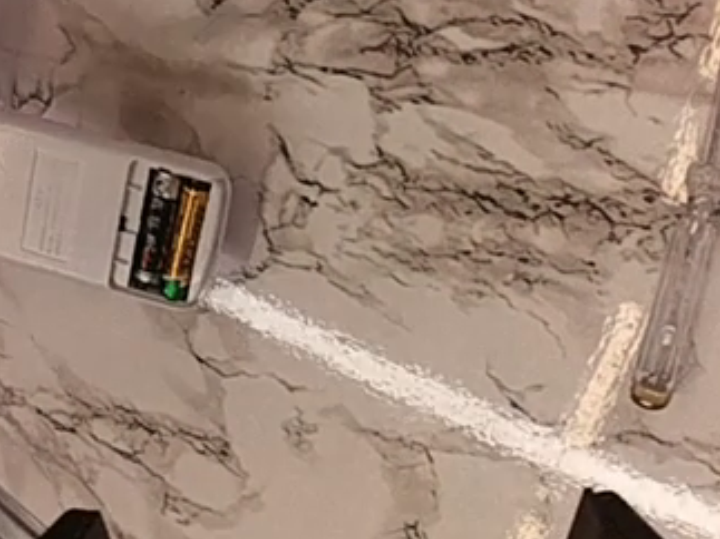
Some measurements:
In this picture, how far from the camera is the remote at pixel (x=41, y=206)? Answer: Looks like 25.0 cm.
